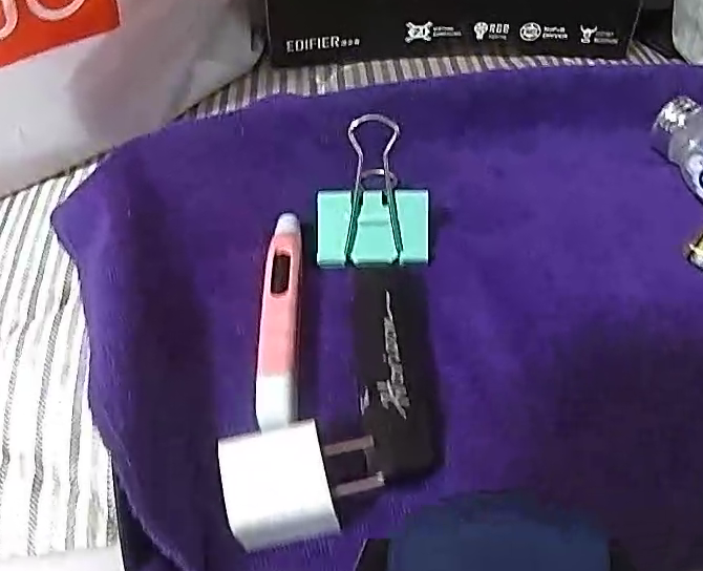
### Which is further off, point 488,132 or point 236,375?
point 488,132

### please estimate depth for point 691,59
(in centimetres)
34.4

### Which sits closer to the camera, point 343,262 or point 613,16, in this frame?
point 343,262

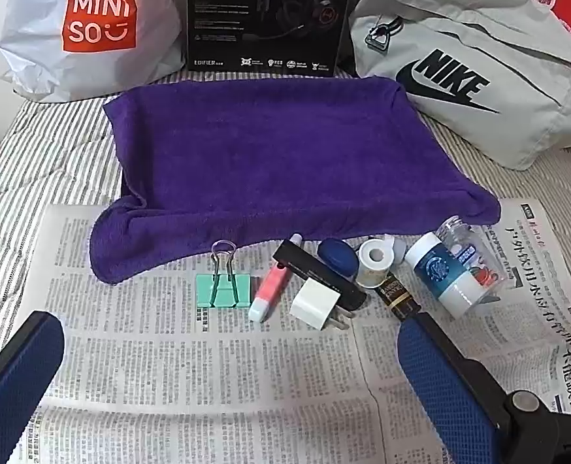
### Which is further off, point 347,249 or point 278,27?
point 278,27

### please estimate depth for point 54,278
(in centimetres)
27.9

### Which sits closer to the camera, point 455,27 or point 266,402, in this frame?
point 266,402

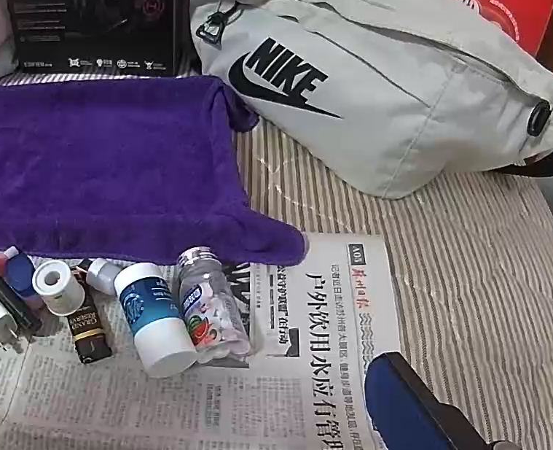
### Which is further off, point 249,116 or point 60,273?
point 249,116

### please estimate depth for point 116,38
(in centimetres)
48.4

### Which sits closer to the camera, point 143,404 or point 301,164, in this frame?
point 143,404

